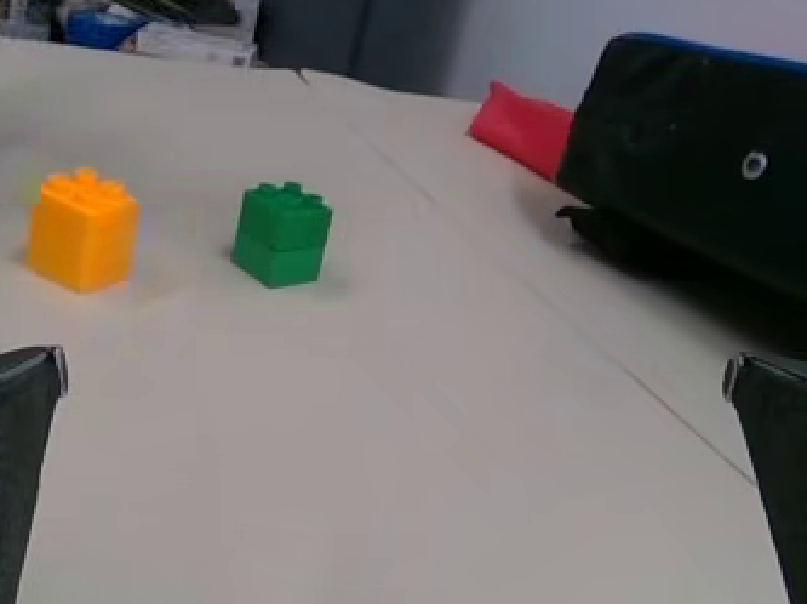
- In the camera view, which way is the orange brick at pixel (86, 221) from the green brick at pixel (279, 270): left or right?
- left
- Quick one: the orange brick at pixel (86, 221) narrower than 2 cm? (Y/N)
- N
